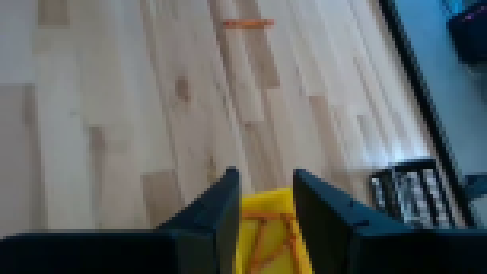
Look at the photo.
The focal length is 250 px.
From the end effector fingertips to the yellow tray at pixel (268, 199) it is 0.194 meters.
